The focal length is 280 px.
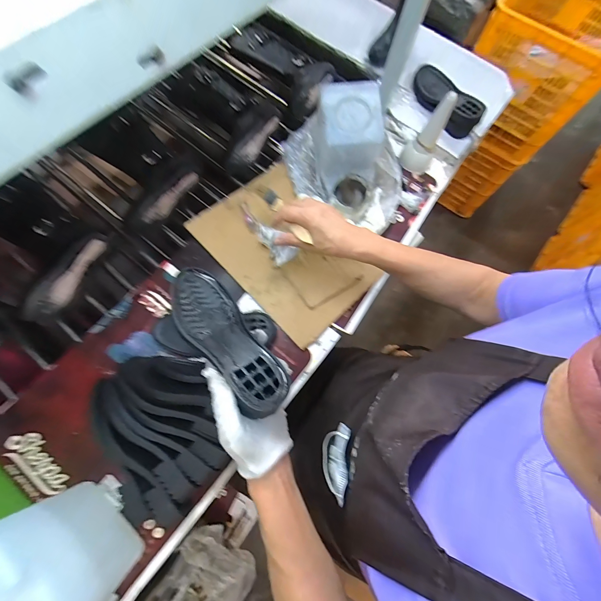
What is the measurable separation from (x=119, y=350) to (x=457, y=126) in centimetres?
82.3

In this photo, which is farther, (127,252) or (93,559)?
(127,252)

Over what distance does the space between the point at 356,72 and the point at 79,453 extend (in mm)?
1011

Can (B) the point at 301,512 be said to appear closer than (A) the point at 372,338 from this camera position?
Yes

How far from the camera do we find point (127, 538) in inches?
14.20

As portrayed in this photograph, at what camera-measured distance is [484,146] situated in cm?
114.5

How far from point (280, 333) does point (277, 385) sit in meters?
0.196

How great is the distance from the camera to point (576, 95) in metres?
0.885

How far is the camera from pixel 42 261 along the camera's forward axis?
0.520 m

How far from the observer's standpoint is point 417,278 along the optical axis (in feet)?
1.347

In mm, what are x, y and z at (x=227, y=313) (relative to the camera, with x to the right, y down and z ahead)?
(-88, 16, 342)

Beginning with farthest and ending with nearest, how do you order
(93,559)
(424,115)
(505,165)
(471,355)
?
(505,165), (424,115), (93,559), (471,355)

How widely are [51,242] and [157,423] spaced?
415 millimetres

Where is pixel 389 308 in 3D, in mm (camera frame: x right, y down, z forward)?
(418, 37, 1324)

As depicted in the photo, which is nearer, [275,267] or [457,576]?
[457,576]

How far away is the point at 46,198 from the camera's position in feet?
1.822

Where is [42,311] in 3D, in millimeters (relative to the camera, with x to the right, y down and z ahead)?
(-454, 20, 495)

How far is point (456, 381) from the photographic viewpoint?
25.0 centimetres

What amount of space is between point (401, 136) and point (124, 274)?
0.673m

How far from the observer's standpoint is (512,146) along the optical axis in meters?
1.148

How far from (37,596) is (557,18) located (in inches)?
81.20

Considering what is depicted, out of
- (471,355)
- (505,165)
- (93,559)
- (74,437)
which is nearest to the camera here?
(471,355)

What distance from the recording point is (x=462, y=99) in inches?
24.95
